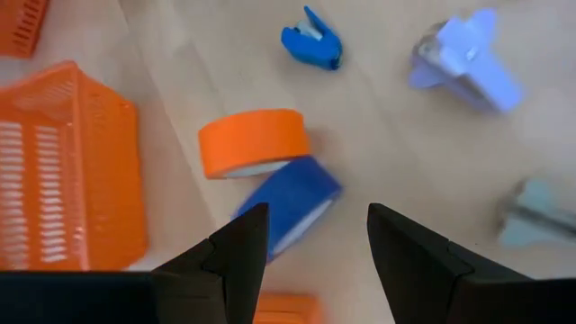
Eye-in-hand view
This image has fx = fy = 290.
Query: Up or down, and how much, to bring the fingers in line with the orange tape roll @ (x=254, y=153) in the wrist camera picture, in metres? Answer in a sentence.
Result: Shift 0.013 m up to line up.
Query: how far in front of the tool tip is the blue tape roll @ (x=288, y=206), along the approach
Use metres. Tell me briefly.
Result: 0.021 m in the pointing direction.
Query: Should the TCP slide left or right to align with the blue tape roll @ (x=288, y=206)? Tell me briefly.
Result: Left, judging by the image.
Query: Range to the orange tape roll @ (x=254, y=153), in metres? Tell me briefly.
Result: Depth: 0.138 m.
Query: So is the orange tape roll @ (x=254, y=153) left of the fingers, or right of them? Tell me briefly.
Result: Confirmed: left.
